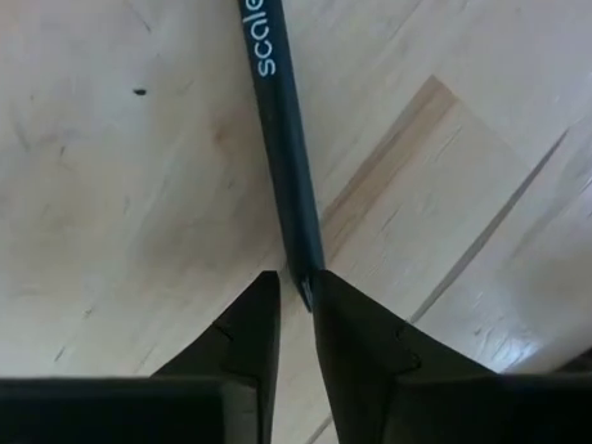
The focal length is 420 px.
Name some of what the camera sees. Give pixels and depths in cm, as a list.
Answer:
- slim black pen (282,160): 10.3 cm
- light wood-grain table (23,185): 9.6 cm

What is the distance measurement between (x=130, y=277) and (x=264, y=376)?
0.06 meters

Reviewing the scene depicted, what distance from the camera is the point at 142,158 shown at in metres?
0.10

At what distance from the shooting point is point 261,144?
10.7 cm

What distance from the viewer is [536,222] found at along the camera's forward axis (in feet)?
0.44

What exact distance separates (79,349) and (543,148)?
0.14 meters

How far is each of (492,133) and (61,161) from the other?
0.12 metres

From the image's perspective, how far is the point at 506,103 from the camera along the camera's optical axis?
0.12 m

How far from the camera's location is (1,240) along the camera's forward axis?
0.322ft

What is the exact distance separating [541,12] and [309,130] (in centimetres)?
7.0

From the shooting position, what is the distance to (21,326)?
0.10 meters

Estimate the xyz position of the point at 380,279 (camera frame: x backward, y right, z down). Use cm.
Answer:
(-12.6, 2.4, 1.7)

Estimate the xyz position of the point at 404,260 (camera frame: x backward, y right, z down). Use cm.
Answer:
(-12.6, 3.2, 1.1)

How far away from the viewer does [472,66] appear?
0.12 m

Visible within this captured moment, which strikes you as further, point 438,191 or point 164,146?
point 438,191

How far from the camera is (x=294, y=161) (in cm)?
10.3

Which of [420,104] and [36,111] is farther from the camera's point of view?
[420,104]

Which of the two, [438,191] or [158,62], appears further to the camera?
[438,191]
